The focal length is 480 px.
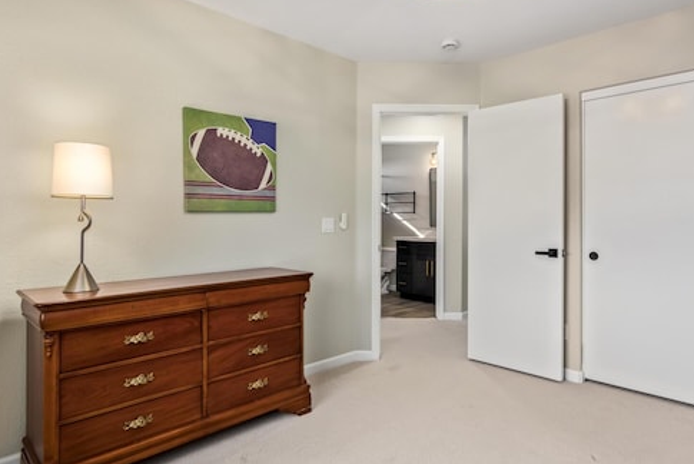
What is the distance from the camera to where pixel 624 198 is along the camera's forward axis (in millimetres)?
3019

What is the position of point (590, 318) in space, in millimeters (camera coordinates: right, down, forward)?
(1702, 605, 3225)

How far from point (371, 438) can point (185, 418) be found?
92cm

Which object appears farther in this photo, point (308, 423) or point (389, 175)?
point (389, 175)

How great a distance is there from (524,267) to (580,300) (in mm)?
441

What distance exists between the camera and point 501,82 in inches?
144

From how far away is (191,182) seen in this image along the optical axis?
2.88m

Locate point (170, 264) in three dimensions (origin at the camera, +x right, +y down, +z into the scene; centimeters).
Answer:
(-99, 18, 281)

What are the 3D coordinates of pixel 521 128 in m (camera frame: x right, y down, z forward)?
(1.30, -0.77, 3.43)

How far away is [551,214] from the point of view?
3.29 metres

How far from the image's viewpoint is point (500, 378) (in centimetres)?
336

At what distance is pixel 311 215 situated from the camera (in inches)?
140

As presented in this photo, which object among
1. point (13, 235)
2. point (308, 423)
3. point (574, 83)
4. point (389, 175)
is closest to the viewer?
point (13, 235)

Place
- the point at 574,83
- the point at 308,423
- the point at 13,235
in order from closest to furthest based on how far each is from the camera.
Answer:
1. the point at 13,235
2. the point at 308,423
3. the point at 574,83

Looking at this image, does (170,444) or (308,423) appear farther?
(308,423)

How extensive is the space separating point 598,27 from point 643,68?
399 mm

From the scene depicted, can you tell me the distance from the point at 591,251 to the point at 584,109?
39.0 inches

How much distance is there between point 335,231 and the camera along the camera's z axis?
3.73 metres

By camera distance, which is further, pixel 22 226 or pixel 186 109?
pixel 186 109

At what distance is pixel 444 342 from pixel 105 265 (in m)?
2.92

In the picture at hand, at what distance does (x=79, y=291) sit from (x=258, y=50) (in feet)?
6.18

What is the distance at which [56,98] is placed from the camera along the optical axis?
2.39 m

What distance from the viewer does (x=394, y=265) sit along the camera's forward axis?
23.5 ft
